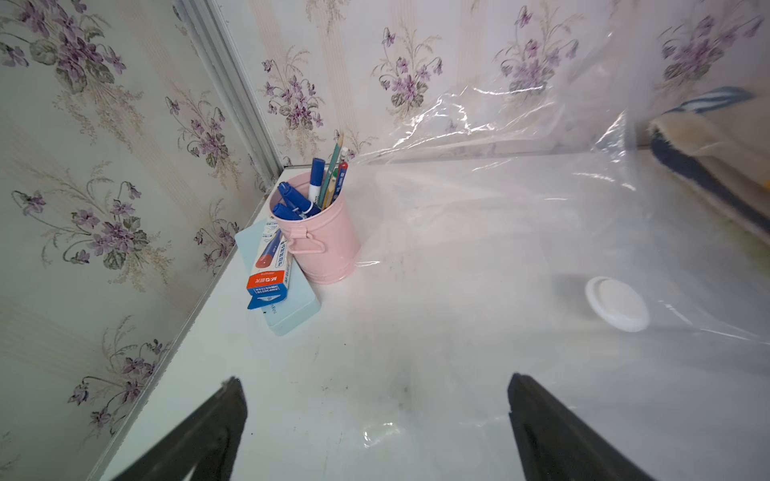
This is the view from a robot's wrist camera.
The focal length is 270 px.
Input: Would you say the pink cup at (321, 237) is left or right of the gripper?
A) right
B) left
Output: B) left
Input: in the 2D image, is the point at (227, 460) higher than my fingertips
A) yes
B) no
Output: B) no
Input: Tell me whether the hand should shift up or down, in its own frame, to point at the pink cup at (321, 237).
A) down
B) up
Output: A) down
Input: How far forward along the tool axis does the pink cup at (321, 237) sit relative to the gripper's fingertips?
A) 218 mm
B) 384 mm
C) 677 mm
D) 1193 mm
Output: A) 218 mm
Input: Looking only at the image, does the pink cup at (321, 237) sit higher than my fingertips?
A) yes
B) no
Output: A) yes
